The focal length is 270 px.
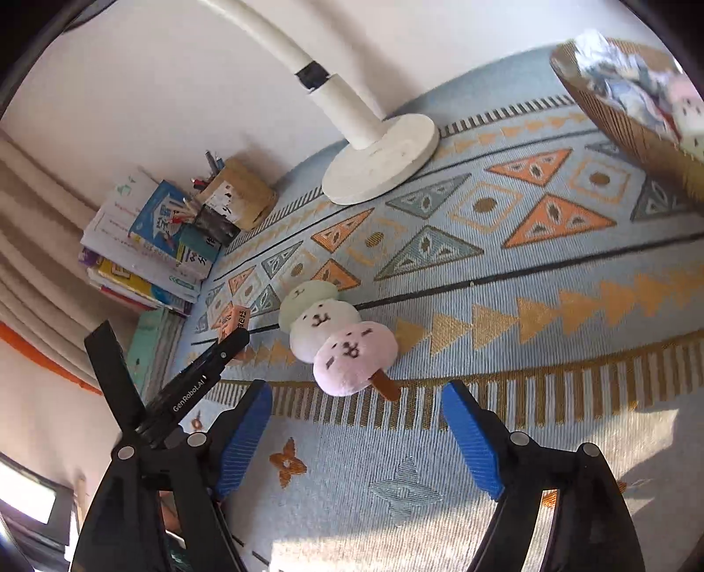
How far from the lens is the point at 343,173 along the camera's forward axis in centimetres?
29.6

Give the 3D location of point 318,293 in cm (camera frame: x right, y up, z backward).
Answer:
(-2.9, 1.5, -21.0)

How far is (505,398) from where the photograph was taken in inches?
4.71

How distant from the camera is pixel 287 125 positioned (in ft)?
1.132

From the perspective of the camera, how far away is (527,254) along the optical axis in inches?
5.57

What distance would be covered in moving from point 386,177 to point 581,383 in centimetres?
23.3

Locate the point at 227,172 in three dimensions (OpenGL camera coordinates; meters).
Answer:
(-0.206, 0.226, -0.362)

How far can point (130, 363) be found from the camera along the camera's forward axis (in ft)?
1.635

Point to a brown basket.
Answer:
[634, 110]

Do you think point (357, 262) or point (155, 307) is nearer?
point (357, 262)

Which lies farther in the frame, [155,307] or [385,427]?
[155,307]

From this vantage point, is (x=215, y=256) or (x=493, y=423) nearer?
(x=493, y=423)

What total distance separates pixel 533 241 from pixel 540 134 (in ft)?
0.427

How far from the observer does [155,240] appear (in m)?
0.418

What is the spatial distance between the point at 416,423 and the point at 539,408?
2.74 inches

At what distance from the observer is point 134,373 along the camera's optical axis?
1.524ft

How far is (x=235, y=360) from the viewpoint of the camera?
0.977 ft

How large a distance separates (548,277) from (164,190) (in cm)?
64.6
